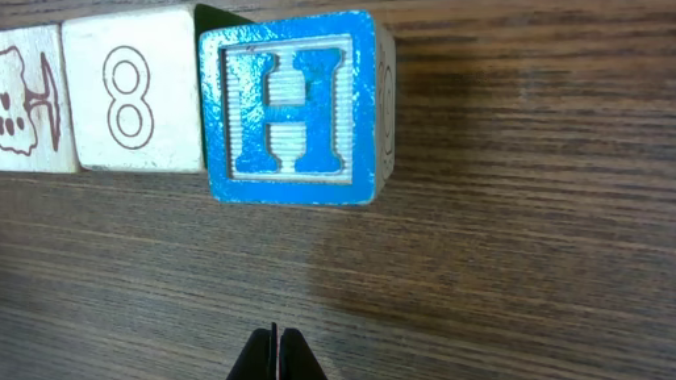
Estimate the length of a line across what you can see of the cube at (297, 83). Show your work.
Physical size ~ 2.9 cm
Edge pixels: (297, 19), (297, 203)
Apparent size = 203 - 19 = 184 px
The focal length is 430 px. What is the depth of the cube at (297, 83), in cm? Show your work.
Depth = focal length * physical size / apparent size = 430 * 2.9 / 184 = 6.8 cm
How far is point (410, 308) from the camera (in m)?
0.099
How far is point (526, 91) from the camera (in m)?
0.081
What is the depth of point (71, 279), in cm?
13.8
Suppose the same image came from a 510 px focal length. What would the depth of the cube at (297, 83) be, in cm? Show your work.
Depth = focal length * physical size / apparent size = 510 * 2.9 / 184 = 8.0 cm
